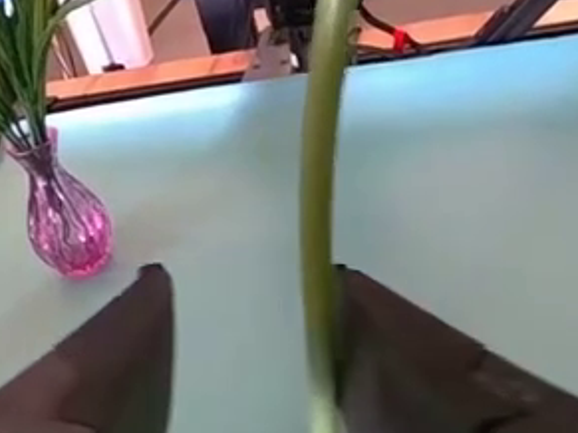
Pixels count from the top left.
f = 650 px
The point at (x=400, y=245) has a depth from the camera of 44 cm.
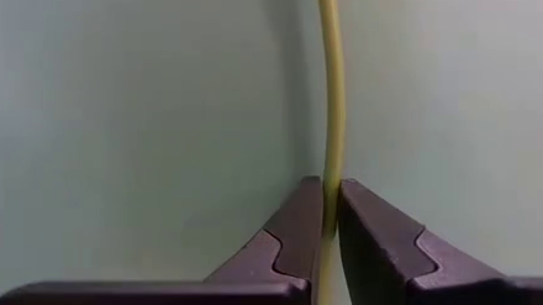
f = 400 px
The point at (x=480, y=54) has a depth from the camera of 11 cm.
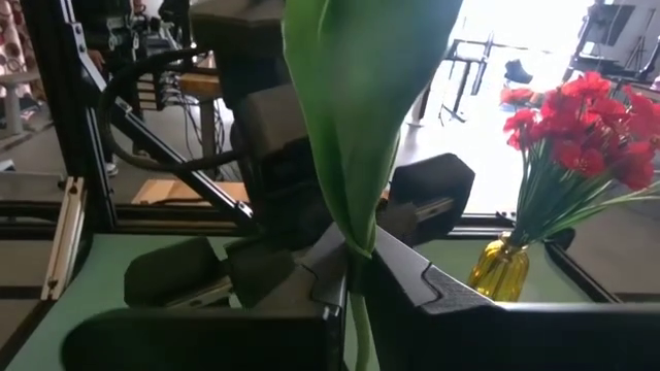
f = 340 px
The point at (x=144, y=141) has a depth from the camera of 45 cm.
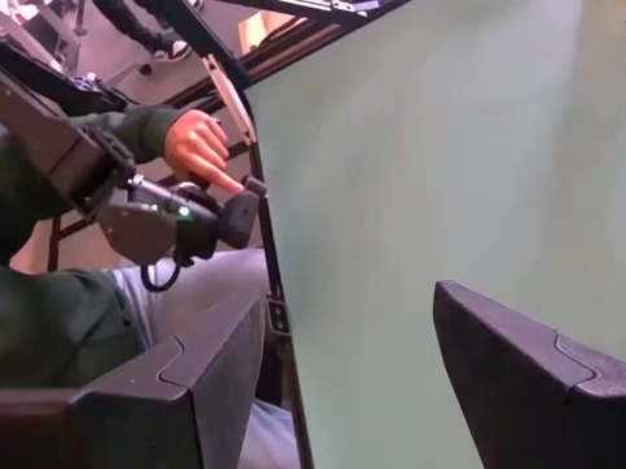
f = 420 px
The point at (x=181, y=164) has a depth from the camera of 48 cm.
